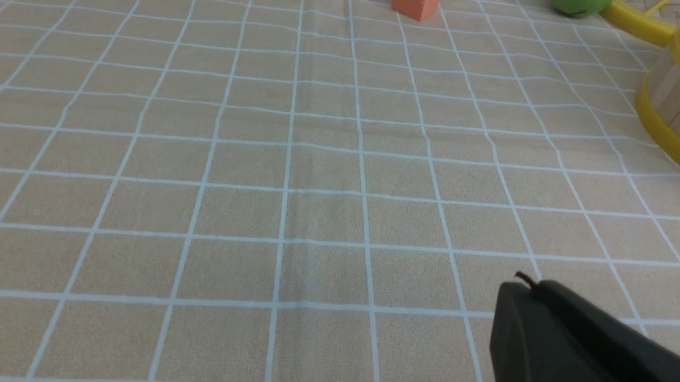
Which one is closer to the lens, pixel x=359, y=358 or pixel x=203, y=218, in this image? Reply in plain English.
Looks like pixel x=359, y=358.
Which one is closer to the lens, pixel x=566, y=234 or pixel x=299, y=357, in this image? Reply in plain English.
Looks like pixel x=299, y=357.
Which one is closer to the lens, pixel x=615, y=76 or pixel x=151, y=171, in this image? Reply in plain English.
Looks like pixel x=151, y=171.
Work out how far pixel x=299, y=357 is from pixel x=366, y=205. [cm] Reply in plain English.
Close to 10.2 cm.
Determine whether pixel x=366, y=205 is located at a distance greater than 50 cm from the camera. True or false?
false
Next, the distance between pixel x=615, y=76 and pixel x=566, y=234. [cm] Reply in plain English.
That's roughly 23.2 cm.
